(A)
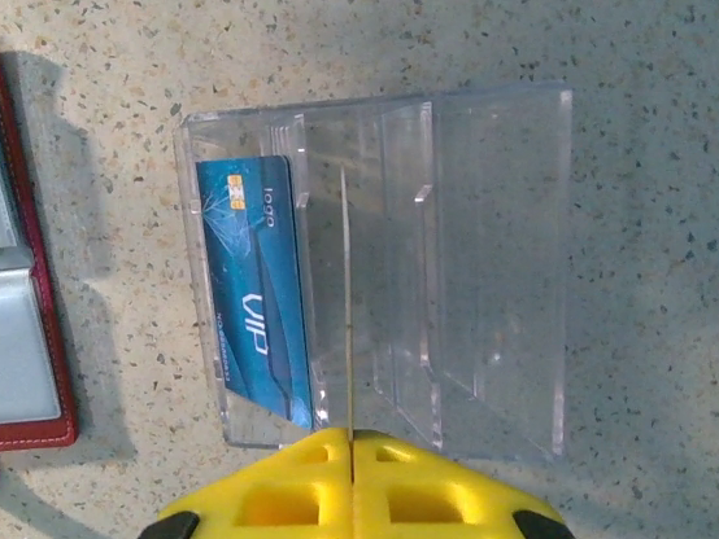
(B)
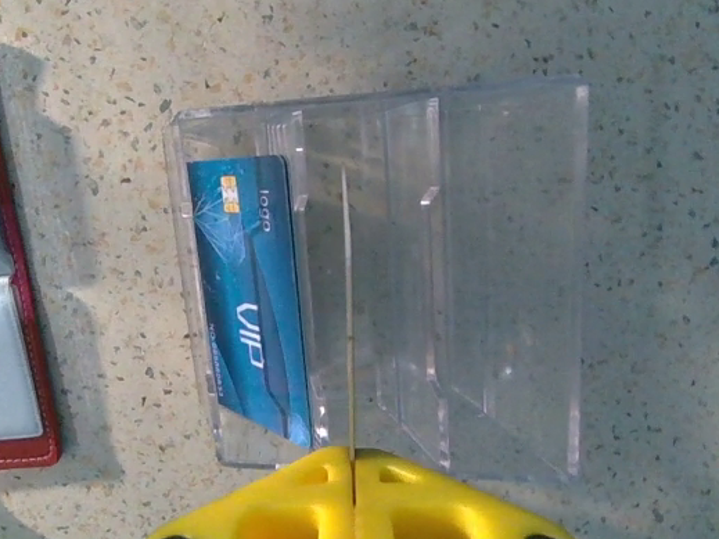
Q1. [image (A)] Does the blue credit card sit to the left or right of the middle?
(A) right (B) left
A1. (B)

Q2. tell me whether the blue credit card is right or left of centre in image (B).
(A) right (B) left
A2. (B)

